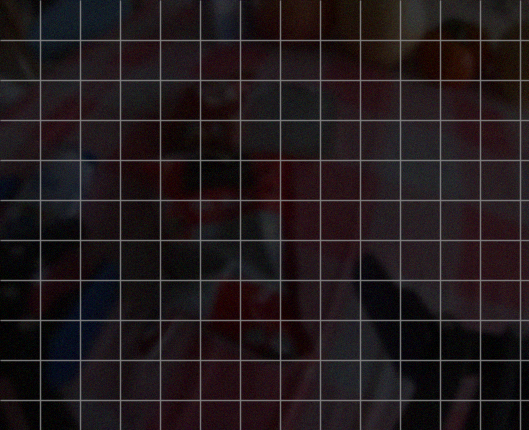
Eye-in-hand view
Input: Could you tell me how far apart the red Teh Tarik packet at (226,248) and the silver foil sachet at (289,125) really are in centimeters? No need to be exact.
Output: 9 cm.
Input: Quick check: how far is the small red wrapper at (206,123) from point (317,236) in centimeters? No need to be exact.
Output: 9 cm.
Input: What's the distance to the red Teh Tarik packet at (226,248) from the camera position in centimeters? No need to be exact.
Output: 12 cm.
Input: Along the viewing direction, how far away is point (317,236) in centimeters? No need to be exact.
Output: 14 cm.
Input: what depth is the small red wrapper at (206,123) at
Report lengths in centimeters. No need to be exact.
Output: 16 cm.
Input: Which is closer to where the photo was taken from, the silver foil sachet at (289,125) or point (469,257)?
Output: Point (469,257).
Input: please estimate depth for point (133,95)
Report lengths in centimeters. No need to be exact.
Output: 21 cm.
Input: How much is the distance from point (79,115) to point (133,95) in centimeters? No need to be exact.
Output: 5 cm.
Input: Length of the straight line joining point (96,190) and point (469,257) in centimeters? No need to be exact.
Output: 22 cm.
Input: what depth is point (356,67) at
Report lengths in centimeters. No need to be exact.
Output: 22 cm.
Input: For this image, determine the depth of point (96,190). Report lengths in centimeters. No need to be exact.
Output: 16 cm.
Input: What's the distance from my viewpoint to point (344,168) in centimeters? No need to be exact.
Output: 16 cm.
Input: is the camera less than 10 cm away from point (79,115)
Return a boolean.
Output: False
